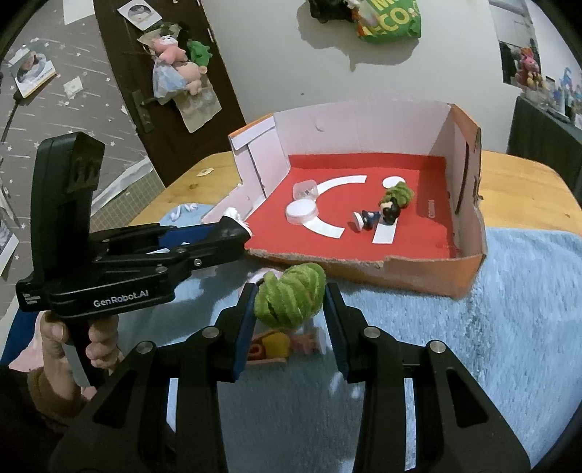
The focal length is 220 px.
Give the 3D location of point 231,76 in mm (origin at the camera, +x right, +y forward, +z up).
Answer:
(-423, 1317, 1144)

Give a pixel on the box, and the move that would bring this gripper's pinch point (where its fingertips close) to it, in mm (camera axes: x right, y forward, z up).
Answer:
(465, 269), offset (117, -14, 12)

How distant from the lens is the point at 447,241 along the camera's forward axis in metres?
0.179

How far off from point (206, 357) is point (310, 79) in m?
1.449

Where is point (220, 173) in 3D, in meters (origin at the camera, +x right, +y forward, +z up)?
(-0.164, 0.510, 0.141)

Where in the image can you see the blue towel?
[509,327]

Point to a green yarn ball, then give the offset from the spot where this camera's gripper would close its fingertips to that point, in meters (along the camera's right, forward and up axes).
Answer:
(291, 295), offset (0.000, -0.028, 0.007)

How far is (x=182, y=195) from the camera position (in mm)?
493

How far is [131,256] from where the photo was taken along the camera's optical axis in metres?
0.114

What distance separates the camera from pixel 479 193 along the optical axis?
154 millimetres

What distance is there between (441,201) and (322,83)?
4.049 feet

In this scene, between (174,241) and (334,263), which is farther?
(174,241)

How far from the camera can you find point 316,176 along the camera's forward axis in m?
0.349

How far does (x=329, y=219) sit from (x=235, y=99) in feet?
5.262

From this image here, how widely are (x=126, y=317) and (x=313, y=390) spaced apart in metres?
0.261

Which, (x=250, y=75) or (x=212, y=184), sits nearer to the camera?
(x=212, y=184)

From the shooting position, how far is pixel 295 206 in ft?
0.912

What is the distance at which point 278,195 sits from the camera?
33.7cm

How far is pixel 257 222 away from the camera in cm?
29.5

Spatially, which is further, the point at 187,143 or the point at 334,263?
the point at 187,143
